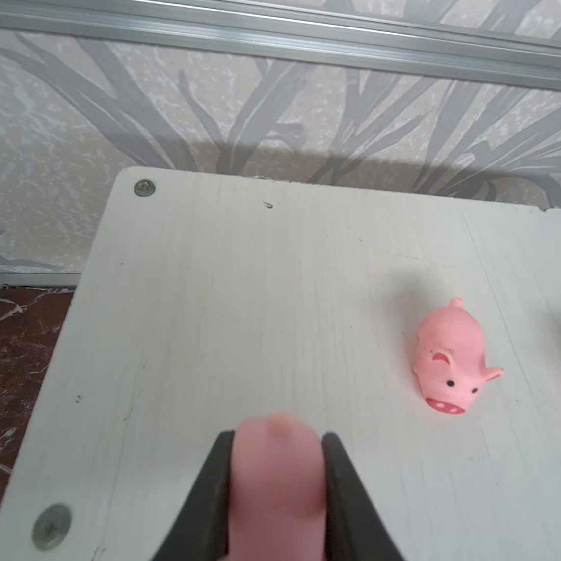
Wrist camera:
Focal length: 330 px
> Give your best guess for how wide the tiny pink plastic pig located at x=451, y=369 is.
3.5 cm
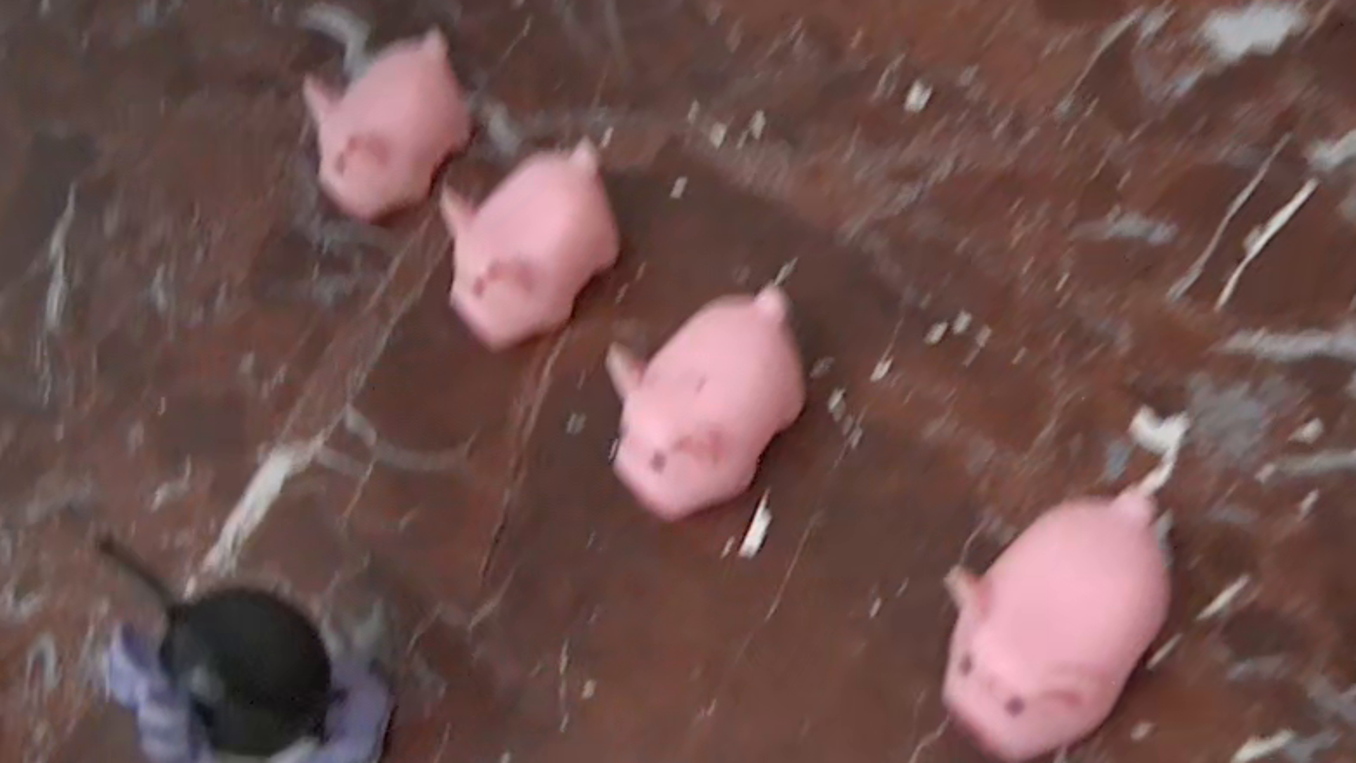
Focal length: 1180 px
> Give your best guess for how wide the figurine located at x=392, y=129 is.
4.2 cm
